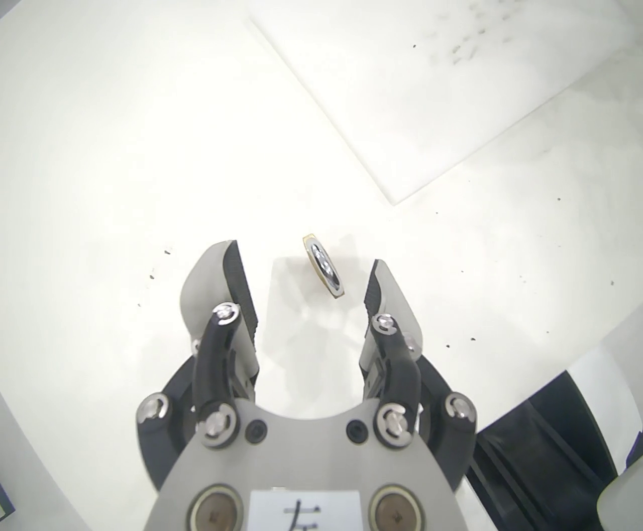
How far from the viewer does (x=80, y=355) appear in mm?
194

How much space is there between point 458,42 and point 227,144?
0.659ft

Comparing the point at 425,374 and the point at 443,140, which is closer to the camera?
the point at 425,374

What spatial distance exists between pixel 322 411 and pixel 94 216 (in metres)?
0.246

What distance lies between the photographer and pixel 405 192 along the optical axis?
0.600 ft

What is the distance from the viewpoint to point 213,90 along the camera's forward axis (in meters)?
0.184

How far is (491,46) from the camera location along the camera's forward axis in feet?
0.575

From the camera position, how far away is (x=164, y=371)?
19.2 centimetres

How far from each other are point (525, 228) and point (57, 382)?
1.372 feet

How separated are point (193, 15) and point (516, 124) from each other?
0.279 meters

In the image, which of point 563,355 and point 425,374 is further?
point 563,355

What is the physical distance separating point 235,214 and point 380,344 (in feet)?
0.500

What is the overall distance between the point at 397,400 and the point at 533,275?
0.195 metres

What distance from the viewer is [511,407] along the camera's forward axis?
18.7cm

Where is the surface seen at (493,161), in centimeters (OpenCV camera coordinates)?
(14.1, -8.2, 18.0)

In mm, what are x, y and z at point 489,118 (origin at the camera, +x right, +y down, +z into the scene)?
(139, -116, 178)

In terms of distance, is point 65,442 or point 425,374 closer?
point 425,374

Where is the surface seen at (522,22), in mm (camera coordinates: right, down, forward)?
(178, -206, 174)

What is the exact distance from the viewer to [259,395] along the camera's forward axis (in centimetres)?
19.0

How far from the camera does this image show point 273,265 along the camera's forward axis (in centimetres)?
18.7

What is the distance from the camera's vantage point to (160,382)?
0.632 feet
